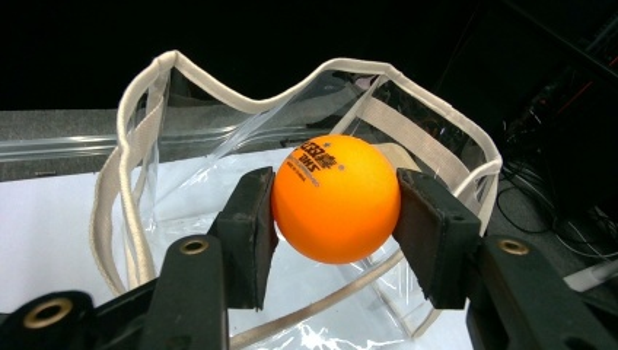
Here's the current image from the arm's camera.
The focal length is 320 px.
Any idea how wide the orange ball near (335,199) is? Reply in plain English.
Answer:
It measures about 3.2cm.
Distance, the bag near (200,134) to the orange ball near (335,199)? Reply in plain English.
Answer:
Roughly 21.7cm in a straight line.
Can you tell me whether the bag near (200,134) or the orange ball near (335,199) is closer to the camera? Reply in plain English.
Answer:
The orange ball, it seems.
